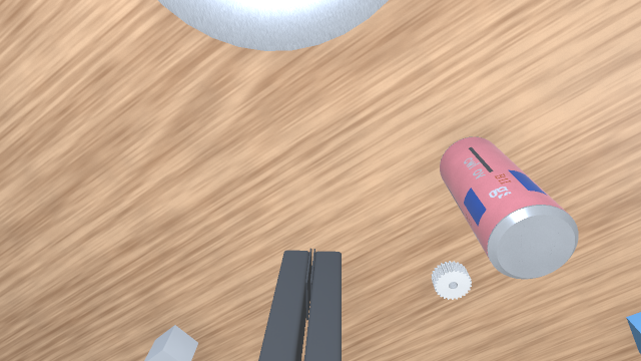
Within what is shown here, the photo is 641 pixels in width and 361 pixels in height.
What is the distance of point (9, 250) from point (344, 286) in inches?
13.93

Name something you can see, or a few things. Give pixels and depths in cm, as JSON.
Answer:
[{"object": "can", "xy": [508, 211], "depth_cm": 23.8}, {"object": "gear", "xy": [451, 280], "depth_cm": 39.5}, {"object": "cube", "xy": [172, 346], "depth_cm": 43.4}]

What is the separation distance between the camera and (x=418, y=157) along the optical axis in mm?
360

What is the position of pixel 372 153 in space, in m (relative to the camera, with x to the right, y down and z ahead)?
(0.047, -0.024, 0.360)

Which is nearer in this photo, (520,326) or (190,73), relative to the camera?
(190,73)

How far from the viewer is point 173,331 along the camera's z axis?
0.447 metres

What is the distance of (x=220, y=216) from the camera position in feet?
1.289

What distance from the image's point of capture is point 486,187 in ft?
0.886

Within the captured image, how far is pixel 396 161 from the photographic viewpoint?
36.2cm

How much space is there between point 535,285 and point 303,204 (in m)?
0.255

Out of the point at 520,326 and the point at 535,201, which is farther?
the point at 520,326

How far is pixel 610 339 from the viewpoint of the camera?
0.440 meters

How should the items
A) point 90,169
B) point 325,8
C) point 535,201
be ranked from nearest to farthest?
point 535,201 < point 325,8 < point 90,169

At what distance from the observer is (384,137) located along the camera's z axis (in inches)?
13.91

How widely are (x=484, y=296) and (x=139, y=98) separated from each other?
390 millimetres

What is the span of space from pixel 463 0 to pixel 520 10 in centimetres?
4.5

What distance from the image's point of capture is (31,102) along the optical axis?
1.155ft

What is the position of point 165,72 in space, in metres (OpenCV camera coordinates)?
(-0.131, -0.091, 0.337)
